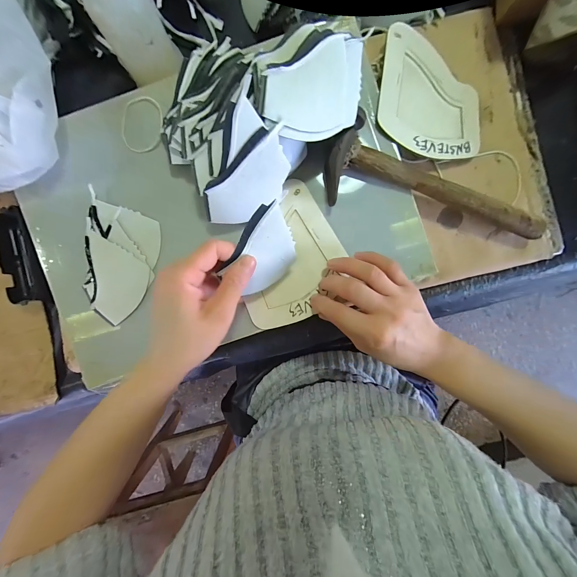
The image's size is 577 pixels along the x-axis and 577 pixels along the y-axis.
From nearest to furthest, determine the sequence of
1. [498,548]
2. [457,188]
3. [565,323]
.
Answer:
[498,548] → [457,188] → [565,323]

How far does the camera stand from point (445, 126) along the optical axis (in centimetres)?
27.5

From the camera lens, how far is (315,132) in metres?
0.22

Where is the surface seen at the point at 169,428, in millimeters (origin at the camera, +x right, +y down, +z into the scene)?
(-450, 532, 959)

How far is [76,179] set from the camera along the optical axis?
10.84 inches

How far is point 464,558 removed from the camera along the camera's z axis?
0.13m

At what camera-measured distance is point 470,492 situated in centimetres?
15.3

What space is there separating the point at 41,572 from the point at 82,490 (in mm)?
48

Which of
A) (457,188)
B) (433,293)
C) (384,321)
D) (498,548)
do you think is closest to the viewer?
(498,548)

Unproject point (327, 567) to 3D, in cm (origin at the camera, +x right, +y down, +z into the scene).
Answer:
(2.2, 15.6, 14.2)

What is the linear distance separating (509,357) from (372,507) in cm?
133.2

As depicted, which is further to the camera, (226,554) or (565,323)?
(565,323)

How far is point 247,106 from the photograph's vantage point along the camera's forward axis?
7.61 inches

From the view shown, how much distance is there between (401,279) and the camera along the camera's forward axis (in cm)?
23.7

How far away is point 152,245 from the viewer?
0.895ft

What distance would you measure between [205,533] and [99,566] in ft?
0.38

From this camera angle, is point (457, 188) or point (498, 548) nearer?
point (498, 548)

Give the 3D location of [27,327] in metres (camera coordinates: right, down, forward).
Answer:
(-0.329, 0.049, 0.319)

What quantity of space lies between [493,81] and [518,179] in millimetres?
114

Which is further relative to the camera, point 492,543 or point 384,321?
point 384,321

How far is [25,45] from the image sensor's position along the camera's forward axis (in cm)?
22.7

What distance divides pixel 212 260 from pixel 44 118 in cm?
22.1

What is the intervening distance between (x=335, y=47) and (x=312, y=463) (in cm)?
33.0
